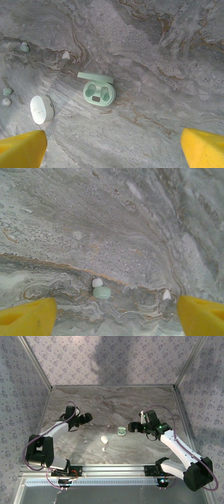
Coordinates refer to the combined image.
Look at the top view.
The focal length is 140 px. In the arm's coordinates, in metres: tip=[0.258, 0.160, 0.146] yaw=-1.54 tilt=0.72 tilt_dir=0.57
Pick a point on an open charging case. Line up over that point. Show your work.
Open charging case: at (99, 93)
Going straight down, the gripper lands at: (148, 118)
Error right in the picture ≈ -0.073 m
Error up in the picture ≈ 0.041 m
Picture right, in the arm's axes = (cos(yaw), sin(yaw)) = (cos(-1.54), sin(-1.54)) = (0.031, -1.000)
Picture up, in the arm's axes = (-sin(yaw), cos(yaw)) = (1.000, 0.031)
Move = error right × picture right + error up × picture up = -0.073 × (0.031, -1.000) + 0.041 × (1.000, 0.031) = (0.039, 0.074) m
Goal = tip + move = (0.258, 0.160) + (0.039, 0.074) = (0.297, 0.234) m
Distance to move = √(0.039² + 0.074²) = 0.084 m
Lined up before the move (within 0.02 m)? 0.084 ≥ 0.02, so no
